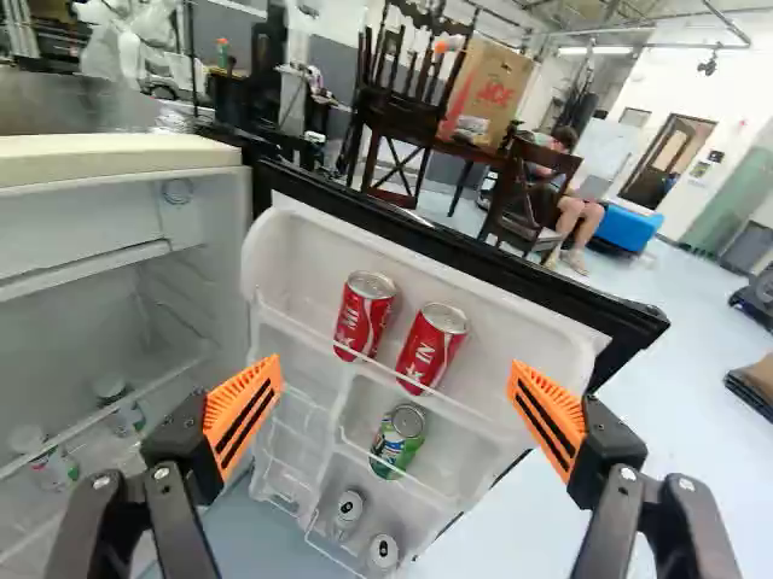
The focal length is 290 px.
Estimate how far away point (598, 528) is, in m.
0.09
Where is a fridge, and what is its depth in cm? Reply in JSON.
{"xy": [202, 268], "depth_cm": 46.9}
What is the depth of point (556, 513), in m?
0.88
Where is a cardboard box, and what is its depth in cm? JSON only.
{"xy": [492, 79], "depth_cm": 202.5}
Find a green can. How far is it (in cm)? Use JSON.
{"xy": [399, 440], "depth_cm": 37.8}
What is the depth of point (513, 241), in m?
1.80
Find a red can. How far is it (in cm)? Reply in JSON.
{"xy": [441, 326], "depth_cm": 28.4}
